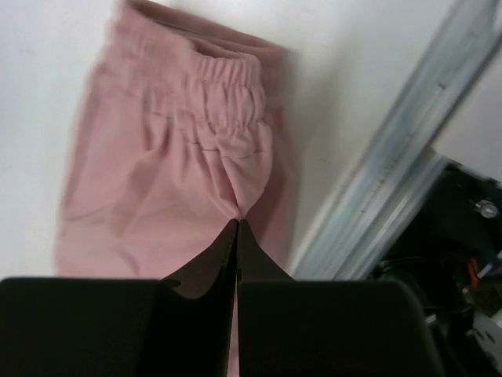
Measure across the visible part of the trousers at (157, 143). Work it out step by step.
Physical size ≈ 18.2 cm
Endpoints: (76, 134), (290, 159)
Size in the image = √((290 - 76)² + (159 - 134)²) = 215 px
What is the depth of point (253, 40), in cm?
21.2
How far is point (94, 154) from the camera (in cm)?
25.8
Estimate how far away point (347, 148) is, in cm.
23.1
